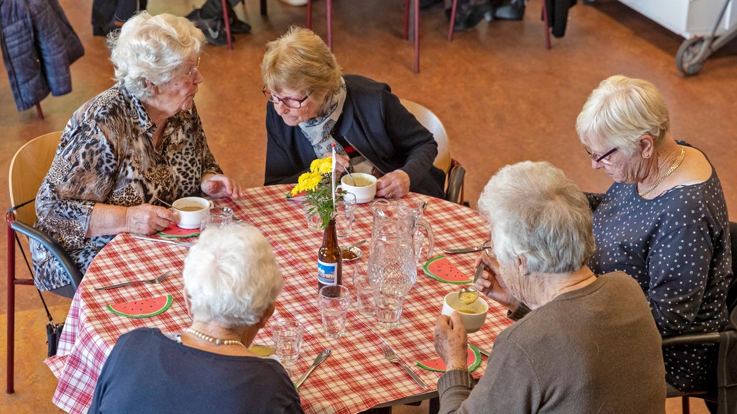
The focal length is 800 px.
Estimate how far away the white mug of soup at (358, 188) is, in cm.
304.1
